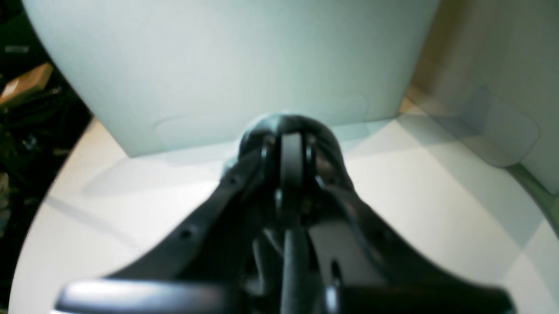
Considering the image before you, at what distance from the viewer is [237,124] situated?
596mm

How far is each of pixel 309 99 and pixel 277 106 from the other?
0.258 ft

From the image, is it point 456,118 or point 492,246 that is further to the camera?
point 456,118

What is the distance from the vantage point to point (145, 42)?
423 millimetres

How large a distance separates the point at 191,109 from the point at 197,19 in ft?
0.65

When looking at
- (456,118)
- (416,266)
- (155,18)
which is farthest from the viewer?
(456,118)

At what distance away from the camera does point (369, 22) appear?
18.01 inches

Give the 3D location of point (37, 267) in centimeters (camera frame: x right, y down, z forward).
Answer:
(-47.7, 21.0, 44.7)

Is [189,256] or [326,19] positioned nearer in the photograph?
[189,256]

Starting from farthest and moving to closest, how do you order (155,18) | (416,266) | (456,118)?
(456,118)
(155,18)
(416,266)

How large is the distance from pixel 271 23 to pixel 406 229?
45.8 cm

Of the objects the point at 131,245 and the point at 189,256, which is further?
the point at 131,245

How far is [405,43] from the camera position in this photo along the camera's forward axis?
1.651 feet

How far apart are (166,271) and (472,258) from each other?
50.9 centimetres

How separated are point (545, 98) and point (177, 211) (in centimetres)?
79.2

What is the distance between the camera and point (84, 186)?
587mm

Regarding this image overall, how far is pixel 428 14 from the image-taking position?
46.4 cm

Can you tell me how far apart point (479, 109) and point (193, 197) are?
732 mm

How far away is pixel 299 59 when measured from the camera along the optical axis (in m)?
0.49

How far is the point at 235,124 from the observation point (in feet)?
1.96

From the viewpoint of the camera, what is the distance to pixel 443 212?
1.519 ft

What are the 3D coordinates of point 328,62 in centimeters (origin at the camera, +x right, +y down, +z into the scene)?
(9.4, -20.8, 50.7)

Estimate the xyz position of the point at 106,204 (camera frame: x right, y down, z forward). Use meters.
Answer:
(-0.410, 0.104, 0.542)
